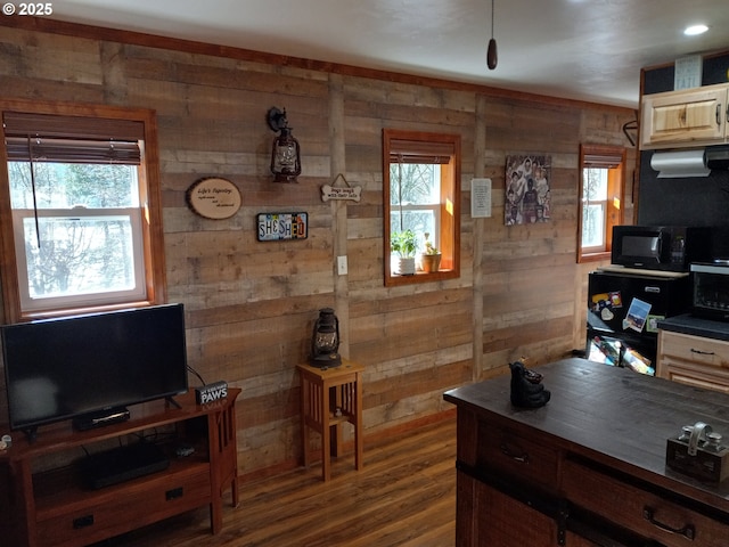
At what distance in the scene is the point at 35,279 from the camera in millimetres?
2668

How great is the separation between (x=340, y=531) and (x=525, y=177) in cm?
307

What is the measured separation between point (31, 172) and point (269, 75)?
1.36 metres

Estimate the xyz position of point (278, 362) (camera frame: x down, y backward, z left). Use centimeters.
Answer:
(55, -335, 53)

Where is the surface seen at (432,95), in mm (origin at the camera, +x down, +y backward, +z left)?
(-1273, -3879, -484)

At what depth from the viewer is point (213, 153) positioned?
3.02m

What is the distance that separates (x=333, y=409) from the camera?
3.54 metres

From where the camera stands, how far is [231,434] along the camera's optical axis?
2.97 metres

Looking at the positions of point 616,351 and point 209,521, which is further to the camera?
point 616,351

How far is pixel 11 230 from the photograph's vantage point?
2.50 metres

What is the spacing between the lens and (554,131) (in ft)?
15.2

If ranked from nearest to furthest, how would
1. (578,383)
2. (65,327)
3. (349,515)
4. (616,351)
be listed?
(578,383) < (65,327) < (349,515) < (616,351)

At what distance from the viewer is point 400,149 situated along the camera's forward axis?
148 inches

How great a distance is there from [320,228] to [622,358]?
2096mm

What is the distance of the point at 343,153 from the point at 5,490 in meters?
2.53

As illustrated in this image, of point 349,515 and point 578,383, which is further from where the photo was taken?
point 349,515

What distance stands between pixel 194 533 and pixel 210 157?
6.53 ft

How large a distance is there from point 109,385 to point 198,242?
87 centimetres

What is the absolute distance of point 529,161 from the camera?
4465 millimetres

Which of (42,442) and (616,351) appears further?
(616,351)

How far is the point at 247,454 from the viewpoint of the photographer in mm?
3273

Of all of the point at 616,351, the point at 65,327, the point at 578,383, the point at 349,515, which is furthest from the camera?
the point at 616,351

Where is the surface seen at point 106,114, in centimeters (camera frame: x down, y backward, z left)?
(-78, -267, 127)
